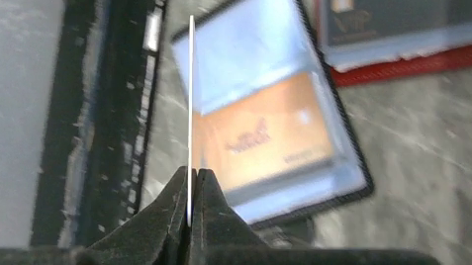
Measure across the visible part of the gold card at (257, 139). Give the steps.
Physical size ≈ 5.4 cm
Edges: (244, 98), (271, 178)
Size in the image = sqrt((271 - 244)^2 + (178 - 98)^2) = 84 px
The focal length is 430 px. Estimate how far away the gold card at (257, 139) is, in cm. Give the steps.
Depth = focal length * physical size / size in the image = 430 * 5.4 / 84 = 27.6 cm
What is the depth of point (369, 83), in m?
0.251
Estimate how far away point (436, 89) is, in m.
0.231
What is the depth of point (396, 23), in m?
0.238
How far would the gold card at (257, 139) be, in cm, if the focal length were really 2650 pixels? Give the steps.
Depth = focal length * physical size / size in the image = 2650 * 5.4 / 84 = 170.4 cm
